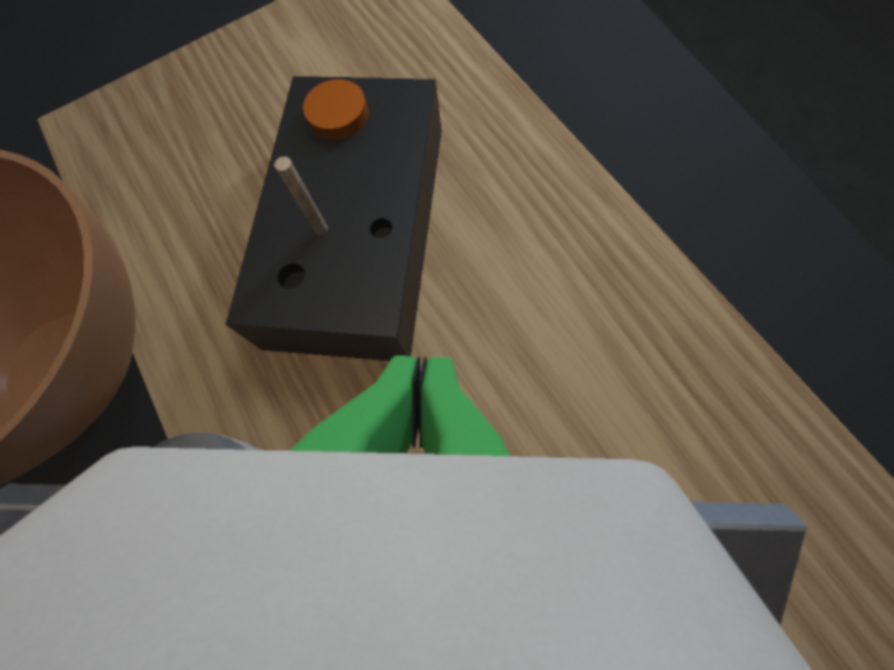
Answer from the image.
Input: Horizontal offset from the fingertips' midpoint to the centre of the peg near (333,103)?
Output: ~200 mm
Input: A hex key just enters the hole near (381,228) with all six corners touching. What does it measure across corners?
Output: ~13 mm
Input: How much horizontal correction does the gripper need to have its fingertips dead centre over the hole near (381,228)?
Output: ~116 mm
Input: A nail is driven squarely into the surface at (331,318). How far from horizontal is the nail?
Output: ~90 degrees
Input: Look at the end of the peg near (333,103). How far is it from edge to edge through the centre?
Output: ~36 mm
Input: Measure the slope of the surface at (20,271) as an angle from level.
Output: ~51 degrees
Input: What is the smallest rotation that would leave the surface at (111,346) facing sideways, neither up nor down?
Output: ~16 degrees
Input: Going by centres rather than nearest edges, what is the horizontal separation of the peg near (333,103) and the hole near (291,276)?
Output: ~107 mm
